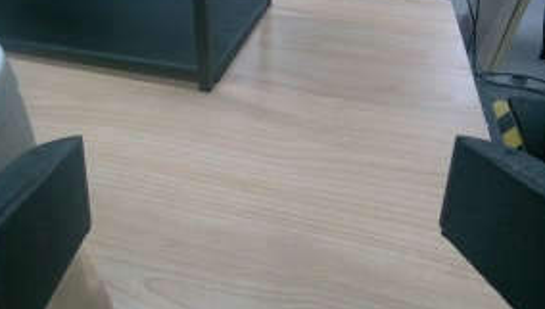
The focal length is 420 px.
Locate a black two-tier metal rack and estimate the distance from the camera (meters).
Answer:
(91, 12), 0.466 meters

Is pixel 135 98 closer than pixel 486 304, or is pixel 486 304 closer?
pixel 486 304

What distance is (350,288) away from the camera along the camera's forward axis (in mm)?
229

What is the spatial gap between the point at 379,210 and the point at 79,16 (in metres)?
0.39

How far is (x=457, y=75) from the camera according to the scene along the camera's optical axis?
1.344ft

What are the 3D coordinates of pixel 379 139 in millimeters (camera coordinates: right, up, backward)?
(79, 12, -326)

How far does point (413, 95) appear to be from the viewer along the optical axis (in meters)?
0.38

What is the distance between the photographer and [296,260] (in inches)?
9.39

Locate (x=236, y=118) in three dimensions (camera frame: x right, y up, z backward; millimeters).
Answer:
(-30, 30, -337)

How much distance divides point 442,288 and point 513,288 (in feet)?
0.54

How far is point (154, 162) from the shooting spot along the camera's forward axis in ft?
0.95

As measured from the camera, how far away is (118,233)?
243 millimetres

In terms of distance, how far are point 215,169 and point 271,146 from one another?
0.05m

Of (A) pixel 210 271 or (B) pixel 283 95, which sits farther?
(B) pixel 283 95

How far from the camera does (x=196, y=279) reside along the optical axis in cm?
22.5

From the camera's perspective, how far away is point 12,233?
0.06m

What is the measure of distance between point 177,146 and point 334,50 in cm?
21.6

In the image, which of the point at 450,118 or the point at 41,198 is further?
the point at 450,118
